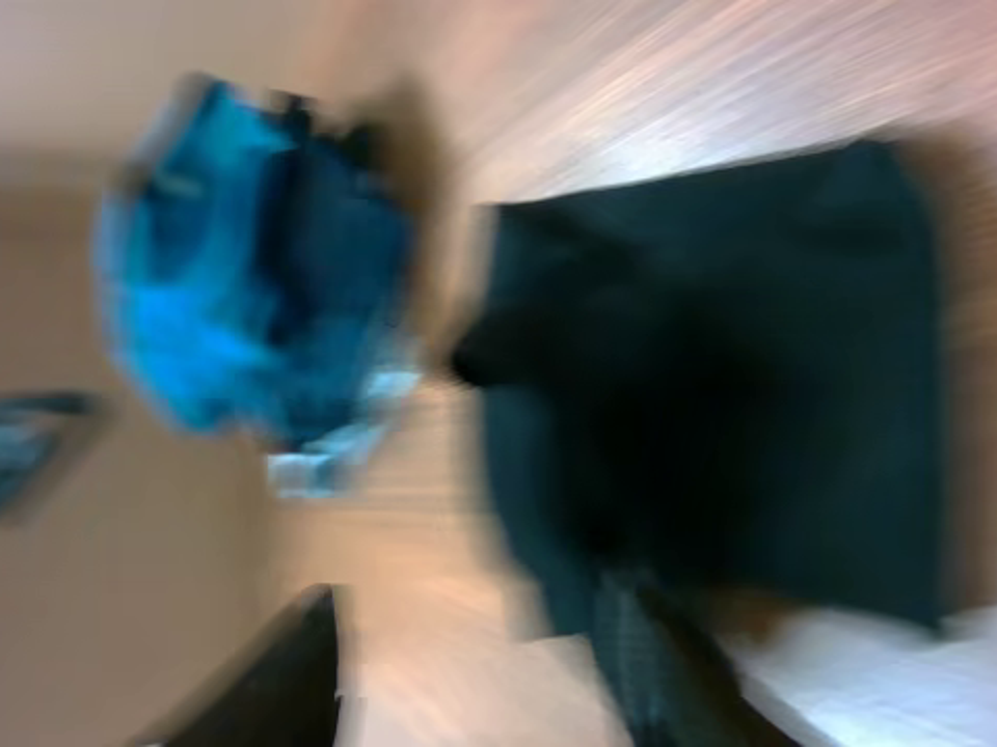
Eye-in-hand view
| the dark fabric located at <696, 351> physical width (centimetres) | 15 |
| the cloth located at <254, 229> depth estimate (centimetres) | 46 |
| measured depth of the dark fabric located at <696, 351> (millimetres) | 256 |
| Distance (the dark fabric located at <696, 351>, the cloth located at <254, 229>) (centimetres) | 33 |
